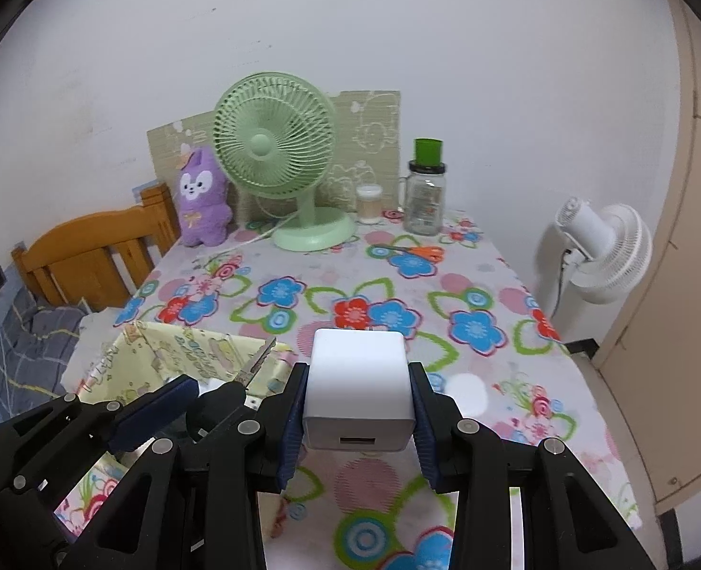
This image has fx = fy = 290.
Compute the depth of the spot at pixel (366,158) in camera coordinates. Answer in centimetres. Number only.
Answer:
60.7
Compute the depth of the spot at pixel (236,465) in camera coordinates. Answer in centimetres. Number only.
Answer:
6.0
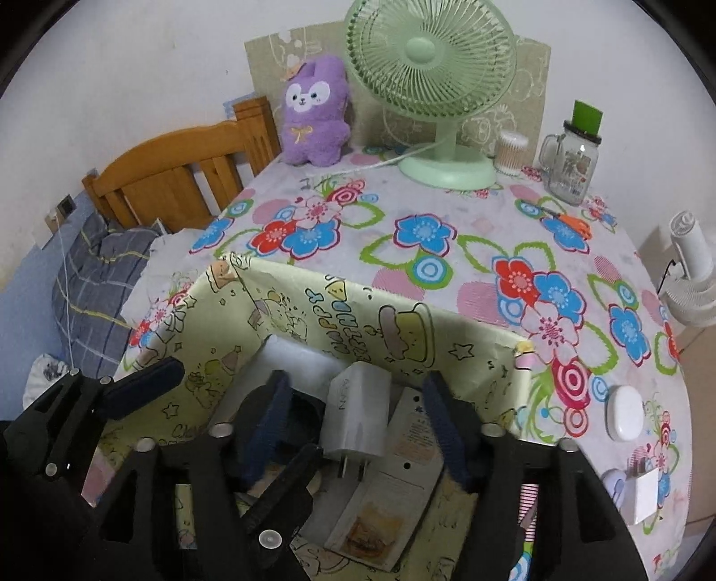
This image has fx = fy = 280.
Compute the depth of the spot at pixel (398,389) in camera coordinates. Answer in centimetres. Number only.
Answer:
18.0
Compute the depth of the spot at pixel (259,360) in camera coordinates. Answer in centimetres. Number only.
Answer:
22.0
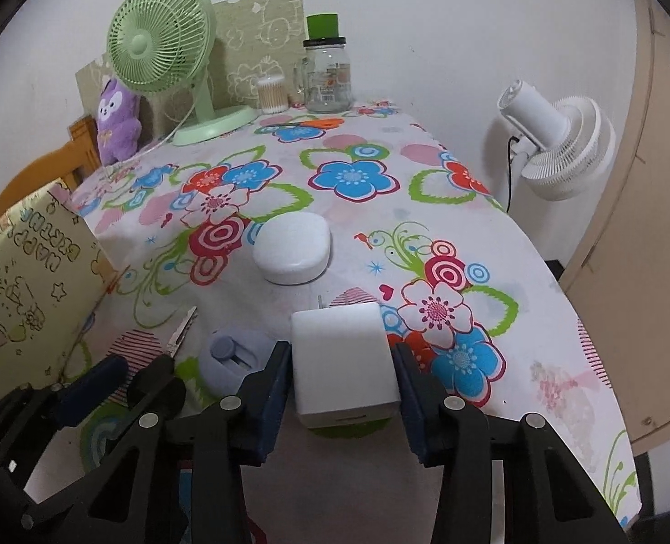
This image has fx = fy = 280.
Compute the depth of the spot at pixel (348,295) in camera coordinates. Answer in centimetres. Number only.
Answer:
15.3
Compute the depth of the spot at pixel (129,300) in camera coordinates. Answer in centimetres. Number only.
Answer:
16.2
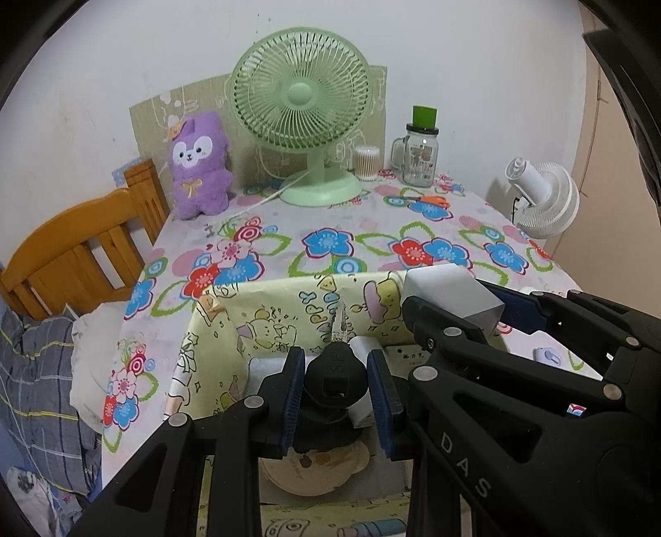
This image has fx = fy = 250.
Compute the depth of the spot at pixel (249,383) in camera coordinates. Answer in centimetres. Number only.
Answer:
20.5
Compute the depth of the spot at pixel (336,438) in camera coordinates. Answer in centimetres. Number only.
Answer:
15.5
